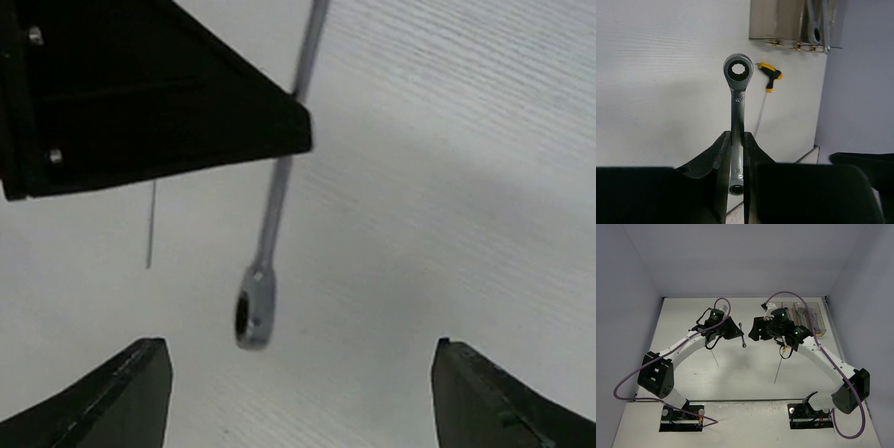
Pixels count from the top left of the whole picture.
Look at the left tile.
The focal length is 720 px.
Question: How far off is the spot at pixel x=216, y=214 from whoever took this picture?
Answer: approximately 409 mm

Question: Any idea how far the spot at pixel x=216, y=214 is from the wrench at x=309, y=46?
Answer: approximately 106 mm

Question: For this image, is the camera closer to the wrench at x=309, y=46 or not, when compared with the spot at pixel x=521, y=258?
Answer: no

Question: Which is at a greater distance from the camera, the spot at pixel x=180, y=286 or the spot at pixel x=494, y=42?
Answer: the spot at pixel x=180, y=286

